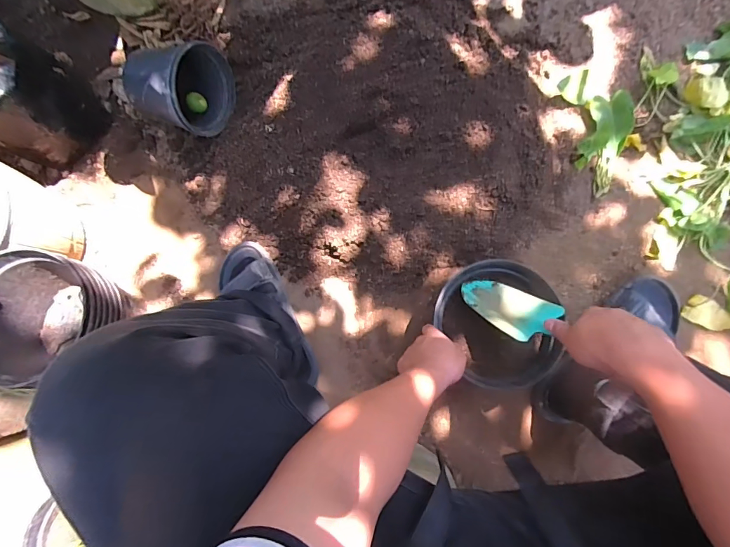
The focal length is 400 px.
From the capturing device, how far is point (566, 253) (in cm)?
68.7

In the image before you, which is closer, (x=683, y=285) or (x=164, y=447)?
(x=164, y=447)

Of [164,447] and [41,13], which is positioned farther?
[41,13]

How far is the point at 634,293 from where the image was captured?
24.44 inches

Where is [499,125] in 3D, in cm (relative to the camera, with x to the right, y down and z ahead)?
(21.7, -24.0, 65.4)

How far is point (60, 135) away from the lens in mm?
673

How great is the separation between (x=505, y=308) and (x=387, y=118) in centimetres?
35.8

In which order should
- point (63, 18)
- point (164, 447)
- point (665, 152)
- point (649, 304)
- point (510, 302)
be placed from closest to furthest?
point (164, 447) < point (510, 302) < point (649, 304) < point (665, 152) < point (63, 18)

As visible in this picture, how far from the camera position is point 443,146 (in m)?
0.669

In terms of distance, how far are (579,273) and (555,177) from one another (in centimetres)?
17.0

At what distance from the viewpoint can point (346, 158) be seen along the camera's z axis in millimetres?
661

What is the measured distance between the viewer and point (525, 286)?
1.874ft

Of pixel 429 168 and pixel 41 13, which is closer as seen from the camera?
pixel 429 168

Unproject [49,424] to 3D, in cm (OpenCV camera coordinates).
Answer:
(-19.7, 9.4, 25.3)

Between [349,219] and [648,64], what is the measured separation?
0.605 m

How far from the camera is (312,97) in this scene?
0.643 meters

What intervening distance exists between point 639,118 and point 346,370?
673 millimetres

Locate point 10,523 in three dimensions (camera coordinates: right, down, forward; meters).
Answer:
(-0.512, 0.361, 0.584)

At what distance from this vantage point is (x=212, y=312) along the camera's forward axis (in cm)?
46.5

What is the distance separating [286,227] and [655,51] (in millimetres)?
731

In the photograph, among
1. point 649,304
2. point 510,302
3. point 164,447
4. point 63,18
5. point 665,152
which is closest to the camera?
point 164,447

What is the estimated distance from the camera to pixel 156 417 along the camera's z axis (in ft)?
0.920

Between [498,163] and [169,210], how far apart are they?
1.868 feet
